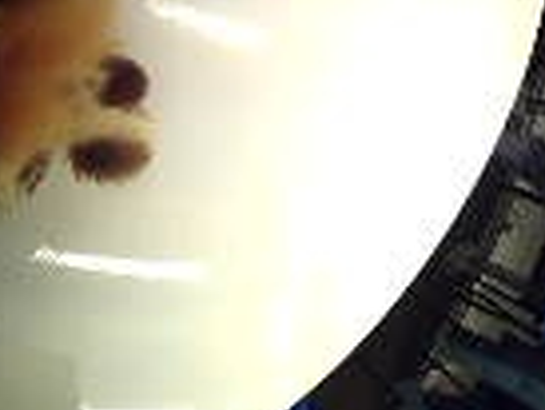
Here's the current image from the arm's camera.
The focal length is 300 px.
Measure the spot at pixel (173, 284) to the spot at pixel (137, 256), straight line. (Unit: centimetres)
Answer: about 2.0 cm
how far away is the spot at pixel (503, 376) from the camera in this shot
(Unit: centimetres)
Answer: about 75.7 cm
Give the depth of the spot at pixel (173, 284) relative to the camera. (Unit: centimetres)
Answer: about 13.6 cm
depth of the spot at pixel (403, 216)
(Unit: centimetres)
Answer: about 17.6 cm
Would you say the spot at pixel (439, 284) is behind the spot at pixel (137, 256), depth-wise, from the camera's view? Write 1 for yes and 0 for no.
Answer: 1
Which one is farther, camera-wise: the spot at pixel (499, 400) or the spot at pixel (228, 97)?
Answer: the spot at pixel (499, 400)
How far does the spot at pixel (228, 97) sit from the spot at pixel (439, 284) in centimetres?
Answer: about 182.1 cm
